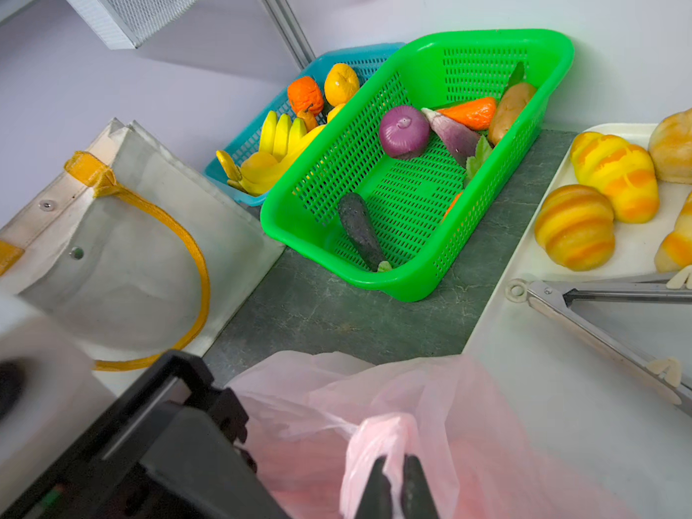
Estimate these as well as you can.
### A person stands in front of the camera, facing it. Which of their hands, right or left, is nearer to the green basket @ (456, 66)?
left

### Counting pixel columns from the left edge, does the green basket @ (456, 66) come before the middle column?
no

